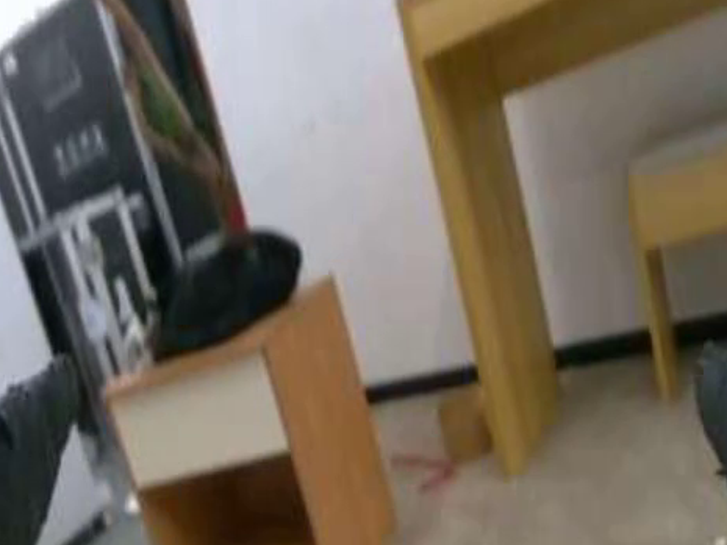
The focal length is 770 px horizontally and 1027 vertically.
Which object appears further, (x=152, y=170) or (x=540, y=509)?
(x=152, y=170)

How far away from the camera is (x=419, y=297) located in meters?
2.252

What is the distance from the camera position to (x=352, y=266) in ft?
7.720

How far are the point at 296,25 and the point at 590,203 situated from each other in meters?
0.948

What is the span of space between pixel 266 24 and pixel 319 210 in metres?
0.451

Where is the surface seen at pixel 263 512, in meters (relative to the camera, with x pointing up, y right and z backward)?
(-0.432, -0.239, -1.773)

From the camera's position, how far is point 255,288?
1466 millimetres

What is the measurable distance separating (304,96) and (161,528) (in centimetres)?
115.8

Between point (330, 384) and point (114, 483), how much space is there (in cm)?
128.9

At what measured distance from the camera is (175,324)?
147.3 centimetres

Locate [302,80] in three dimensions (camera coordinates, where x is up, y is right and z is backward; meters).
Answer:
(0.427, -0.186, -2.348)

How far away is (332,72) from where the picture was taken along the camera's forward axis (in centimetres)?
229.3

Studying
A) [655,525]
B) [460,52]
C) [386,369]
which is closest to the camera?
[655,525]

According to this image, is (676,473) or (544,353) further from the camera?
(544,353)

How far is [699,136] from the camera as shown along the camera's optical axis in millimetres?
1615

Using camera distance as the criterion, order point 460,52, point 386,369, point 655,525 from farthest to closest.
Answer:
point 386,369 → point 460,52 → point 655,525

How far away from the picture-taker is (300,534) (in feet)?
5.373

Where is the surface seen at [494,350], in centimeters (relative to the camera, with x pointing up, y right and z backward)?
(-12.9, 28.0, -164.1)

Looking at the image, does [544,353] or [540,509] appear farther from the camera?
[544,353]

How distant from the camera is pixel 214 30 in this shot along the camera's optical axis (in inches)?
97.76

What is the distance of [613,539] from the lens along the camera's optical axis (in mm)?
1316

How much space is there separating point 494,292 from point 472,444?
0.314 m

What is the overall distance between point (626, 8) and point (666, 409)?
2.191 ft
